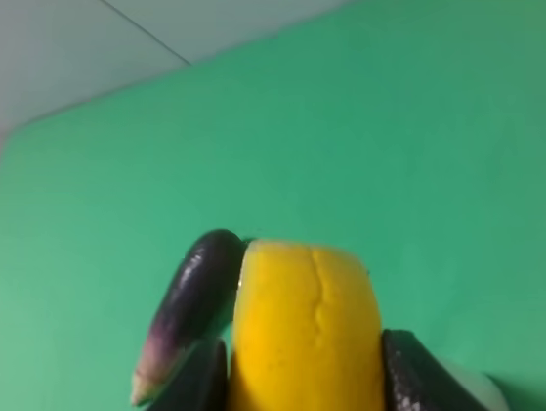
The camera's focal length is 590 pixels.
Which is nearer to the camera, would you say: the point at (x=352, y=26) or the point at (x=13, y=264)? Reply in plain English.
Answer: It's the point at (x=352, y=26).
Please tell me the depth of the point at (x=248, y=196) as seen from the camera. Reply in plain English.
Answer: I'd estimate 20.7 inches.
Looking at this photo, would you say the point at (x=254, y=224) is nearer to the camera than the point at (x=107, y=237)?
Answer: Yes.
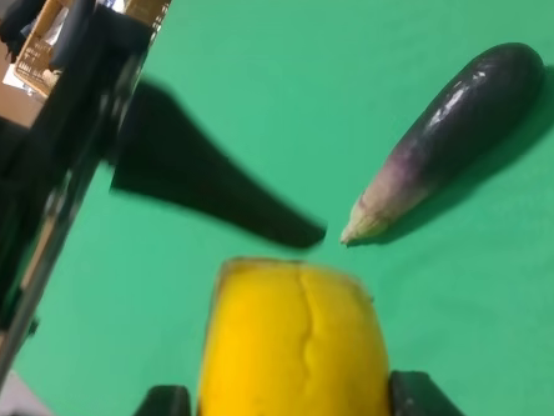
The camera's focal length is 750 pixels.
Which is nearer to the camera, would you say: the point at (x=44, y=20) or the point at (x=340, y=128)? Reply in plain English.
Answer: It's the point at (x=340, y=128).
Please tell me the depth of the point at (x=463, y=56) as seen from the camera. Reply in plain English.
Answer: I'd estimate 21.3 inches.
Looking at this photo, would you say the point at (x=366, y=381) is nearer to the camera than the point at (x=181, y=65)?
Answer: Yes.
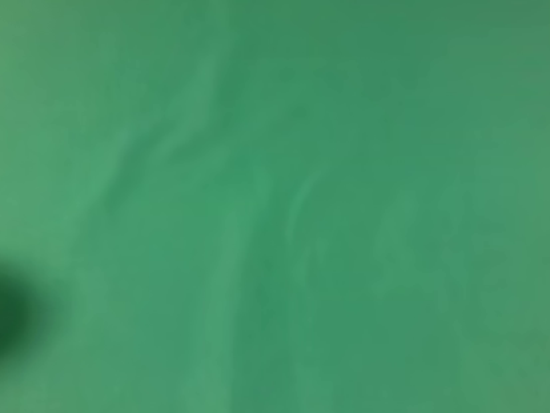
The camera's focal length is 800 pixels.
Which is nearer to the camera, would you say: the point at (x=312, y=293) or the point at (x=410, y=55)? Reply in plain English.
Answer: It's the point at (x=312, y=293).
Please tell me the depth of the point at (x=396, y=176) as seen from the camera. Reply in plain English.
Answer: I'd estimate 19.2 inches.
